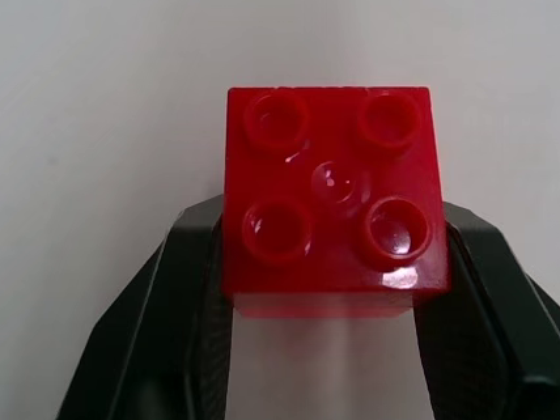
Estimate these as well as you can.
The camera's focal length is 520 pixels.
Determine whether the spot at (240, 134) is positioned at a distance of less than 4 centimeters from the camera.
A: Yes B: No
B
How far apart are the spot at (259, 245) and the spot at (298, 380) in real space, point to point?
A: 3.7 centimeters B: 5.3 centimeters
A
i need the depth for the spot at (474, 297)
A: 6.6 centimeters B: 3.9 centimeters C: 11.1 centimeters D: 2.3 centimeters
A
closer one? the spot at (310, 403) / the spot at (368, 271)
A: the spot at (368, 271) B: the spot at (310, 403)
A
